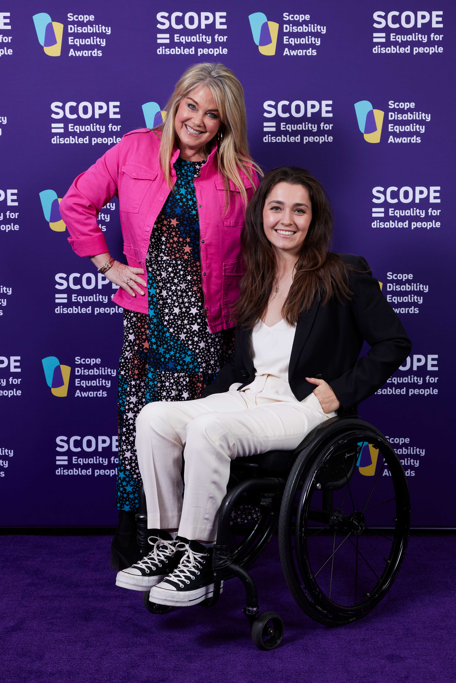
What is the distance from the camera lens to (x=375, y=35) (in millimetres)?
2582

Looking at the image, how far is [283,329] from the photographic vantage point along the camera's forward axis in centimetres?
200

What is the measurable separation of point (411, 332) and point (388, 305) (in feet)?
2.76

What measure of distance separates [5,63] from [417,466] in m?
2.56

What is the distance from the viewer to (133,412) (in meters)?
2.36

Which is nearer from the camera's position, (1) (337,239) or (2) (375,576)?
(2) (375,576)

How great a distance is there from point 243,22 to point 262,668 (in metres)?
2.44

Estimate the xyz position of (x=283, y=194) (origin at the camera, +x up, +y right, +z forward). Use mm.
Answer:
(488, 183, 2006)

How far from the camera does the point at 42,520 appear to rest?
9.24 ft

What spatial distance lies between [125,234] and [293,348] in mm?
836

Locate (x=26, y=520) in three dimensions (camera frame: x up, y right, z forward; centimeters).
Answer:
(-83, -94, 281)

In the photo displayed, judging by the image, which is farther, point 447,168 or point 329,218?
point 447,168

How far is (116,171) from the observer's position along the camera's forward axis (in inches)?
90.3

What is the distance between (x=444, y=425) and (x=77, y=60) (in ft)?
7.50

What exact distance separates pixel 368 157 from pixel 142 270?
1135 millimetres

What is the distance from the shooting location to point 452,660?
175 centimetres

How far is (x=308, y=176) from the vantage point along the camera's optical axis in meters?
2.03

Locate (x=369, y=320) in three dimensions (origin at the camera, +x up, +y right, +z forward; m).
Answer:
(0.07, 0.45, 1.92)

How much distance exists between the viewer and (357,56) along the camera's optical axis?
259 cm

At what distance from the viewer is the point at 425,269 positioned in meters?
2.69

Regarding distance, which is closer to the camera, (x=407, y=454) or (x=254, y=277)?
(x=254, y=277)
